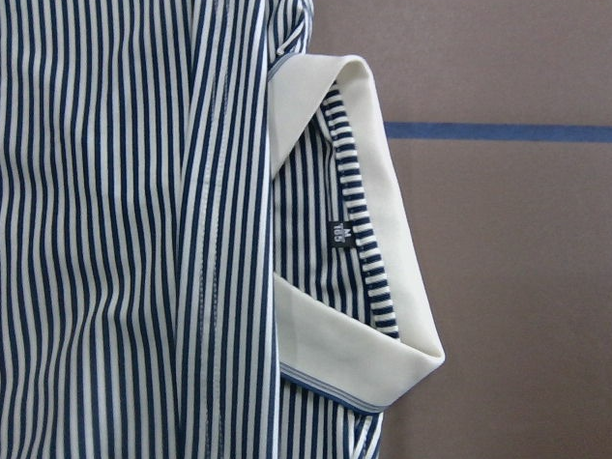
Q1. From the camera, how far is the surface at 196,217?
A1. 223 mm.

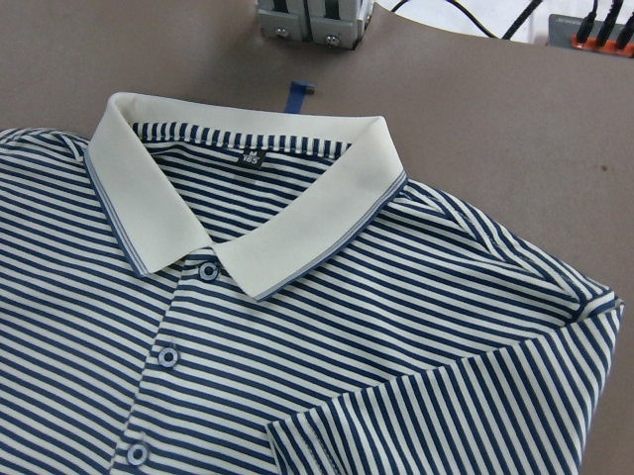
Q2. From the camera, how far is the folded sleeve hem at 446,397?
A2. 227 mm.

